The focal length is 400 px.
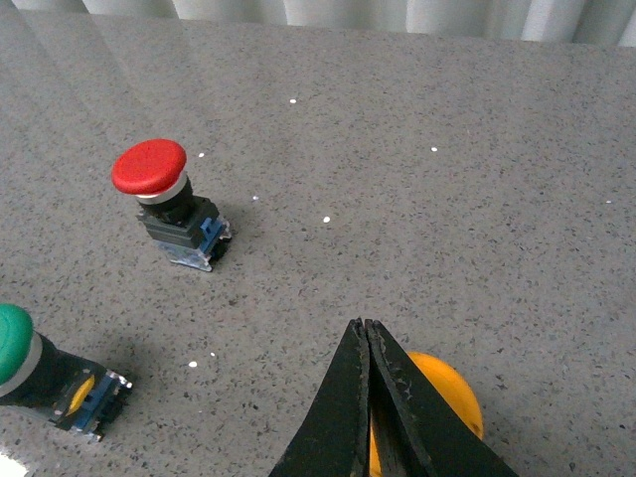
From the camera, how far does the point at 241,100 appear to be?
1.222ft

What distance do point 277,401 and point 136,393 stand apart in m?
0.08

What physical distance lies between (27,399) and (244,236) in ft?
0.47

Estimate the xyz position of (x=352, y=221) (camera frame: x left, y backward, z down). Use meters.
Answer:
(-0.023, -0.264, -0.015)

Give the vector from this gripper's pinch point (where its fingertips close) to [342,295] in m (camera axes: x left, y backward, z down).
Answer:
(-0.006, -0.129, 0.008)

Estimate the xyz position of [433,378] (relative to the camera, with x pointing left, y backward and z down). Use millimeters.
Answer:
(-35, -120, 41)

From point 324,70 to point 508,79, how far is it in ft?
0.55

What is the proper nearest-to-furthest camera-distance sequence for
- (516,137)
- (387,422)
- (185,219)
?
(387,422) < (185,219) < (516,137)

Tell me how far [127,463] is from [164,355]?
5.4 cm

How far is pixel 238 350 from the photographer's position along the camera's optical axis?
0.22m

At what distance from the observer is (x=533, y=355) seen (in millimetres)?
195

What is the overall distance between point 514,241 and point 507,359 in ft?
0.25

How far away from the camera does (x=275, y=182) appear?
0.30 m

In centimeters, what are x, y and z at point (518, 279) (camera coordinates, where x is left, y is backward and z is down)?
(-11.2, -22.1, 2.1)

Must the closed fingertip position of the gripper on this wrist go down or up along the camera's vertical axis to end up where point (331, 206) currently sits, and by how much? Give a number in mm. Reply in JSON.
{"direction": "up", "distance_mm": 48}

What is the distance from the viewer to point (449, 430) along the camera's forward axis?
64mm

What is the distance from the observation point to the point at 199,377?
0.21 meters

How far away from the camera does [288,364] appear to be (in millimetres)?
208

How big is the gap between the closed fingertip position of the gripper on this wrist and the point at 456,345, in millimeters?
124

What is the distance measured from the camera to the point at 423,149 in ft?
0.98

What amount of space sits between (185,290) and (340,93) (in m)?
0.23

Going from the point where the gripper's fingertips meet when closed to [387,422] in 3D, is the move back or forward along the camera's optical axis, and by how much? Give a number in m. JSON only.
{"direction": "back", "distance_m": 0.025}

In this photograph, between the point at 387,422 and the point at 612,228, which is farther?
the point at 612,228

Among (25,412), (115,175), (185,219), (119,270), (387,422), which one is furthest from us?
(119,270)

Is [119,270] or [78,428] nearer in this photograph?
[78,428]

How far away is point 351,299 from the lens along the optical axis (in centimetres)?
22.7
